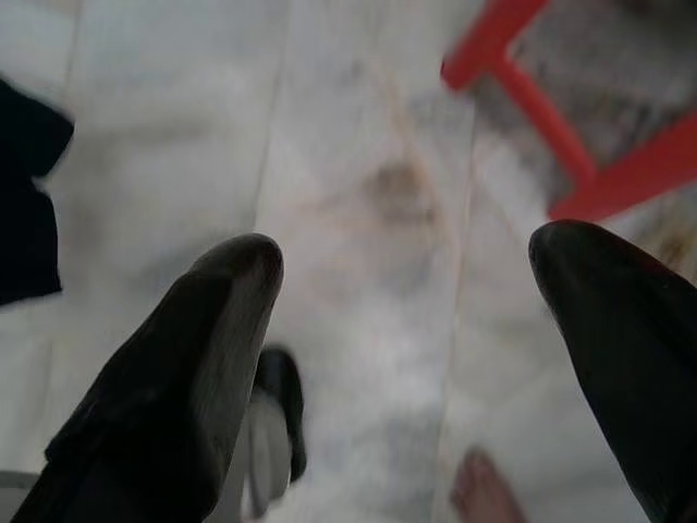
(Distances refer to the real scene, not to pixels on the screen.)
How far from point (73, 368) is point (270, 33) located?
1.863 feet

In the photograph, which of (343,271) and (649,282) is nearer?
(649,282)

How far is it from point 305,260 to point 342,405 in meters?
0.219

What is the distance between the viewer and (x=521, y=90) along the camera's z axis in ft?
1.759

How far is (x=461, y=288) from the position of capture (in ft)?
2.130

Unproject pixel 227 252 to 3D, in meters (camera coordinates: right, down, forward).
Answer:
(-0.024, 0.000, 0.085)

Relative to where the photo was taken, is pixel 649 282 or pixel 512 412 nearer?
pixel 649 282

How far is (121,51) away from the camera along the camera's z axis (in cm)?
63.3

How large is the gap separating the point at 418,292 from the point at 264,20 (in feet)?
1.510

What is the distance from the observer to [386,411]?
0.639 meters

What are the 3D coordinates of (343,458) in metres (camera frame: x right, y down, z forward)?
(-0.008, 0.298, 0.636)

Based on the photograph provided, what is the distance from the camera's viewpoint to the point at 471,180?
0.653 meters

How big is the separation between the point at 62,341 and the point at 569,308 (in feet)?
2.360

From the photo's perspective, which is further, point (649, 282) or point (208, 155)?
point (208, 155)

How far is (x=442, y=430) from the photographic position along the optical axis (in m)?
0.641

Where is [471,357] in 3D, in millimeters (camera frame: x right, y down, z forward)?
(180, 153, 645)

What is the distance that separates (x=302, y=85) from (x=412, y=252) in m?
0.294

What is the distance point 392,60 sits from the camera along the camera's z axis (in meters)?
0.645

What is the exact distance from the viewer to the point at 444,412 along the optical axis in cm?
64.1

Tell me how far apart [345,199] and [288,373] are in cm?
26.2

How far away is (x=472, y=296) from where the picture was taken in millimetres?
649
